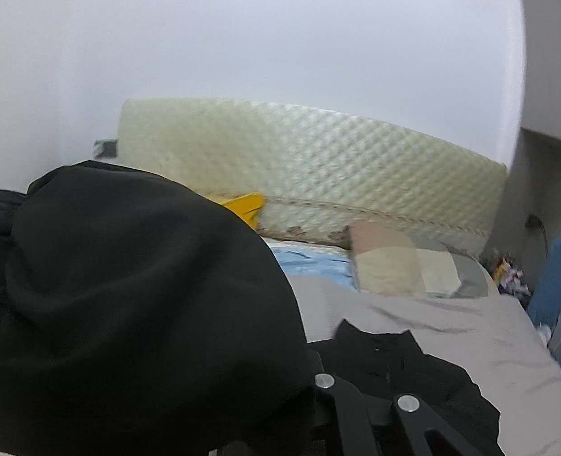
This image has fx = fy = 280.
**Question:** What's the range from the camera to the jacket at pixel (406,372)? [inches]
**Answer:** About 17.4 inches.

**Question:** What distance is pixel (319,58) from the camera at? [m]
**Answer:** About 0.935 metres.

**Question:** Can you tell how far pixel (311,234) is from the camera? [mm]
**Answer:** About 1092 millimetres.

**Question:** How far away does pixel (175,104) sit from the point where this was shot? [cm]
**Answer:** About 92.4 centimetres.

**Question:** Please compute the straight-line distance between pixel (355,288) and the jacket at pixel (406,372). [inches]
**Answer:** About 15.6 inches.

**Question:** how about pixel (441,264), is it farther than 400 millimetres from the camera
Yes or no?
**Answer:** Yes.

